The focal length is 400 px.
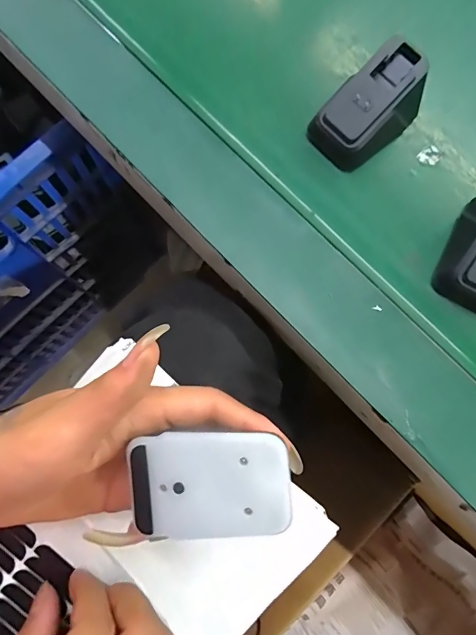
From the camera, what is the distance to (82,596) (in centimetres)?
20.6

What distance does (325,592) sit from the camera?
21.86 inches

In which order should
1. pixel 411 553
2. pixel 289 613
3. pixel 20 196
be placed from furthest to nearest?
pixel 411 553
pixel 289 613
pixel 20 196

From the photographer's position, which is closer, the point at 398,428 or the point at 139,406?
the point at 139,406

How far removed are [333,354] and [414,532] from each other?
0.539 m

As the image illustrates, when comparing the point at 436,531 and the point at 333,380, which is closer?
the point at 333,380

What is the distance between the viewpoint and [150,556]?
229 mm

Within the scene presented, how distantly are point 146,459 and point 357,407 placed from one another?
0.139 m

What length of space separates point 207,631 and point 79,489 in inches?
4.64

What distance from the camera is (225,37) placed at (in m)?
1.515

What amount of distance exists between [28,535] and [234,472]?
150mm

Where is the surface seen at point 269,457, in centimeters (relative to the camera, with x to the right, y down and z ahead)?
(1.3, 5.8, 16.4)

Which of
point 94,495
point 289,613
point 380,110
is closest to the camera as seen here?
point 94,495

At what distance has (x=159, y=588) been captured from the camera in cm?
23.0

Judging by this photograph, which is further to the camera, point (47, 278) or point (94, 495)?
point (47, 278)

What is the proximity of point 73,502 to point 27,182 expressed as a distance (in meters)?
0.295

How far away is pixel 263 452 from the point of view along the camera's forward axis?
165mm

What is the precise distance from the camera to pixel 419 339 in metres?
0.229

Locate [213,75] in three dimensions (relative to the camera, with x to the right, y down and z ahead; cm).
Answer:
(-9.7, -95.7, 157.6)

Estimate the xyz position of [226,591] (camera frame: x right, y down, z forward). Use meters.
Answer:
(-0.007, 0.159, 0.231)

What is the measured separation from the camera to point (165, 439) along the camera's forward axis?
17.0 centimetres

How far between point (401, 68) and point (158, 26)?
156.1 cm

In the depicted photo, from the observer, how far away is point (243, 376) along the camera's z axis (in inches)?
9.70
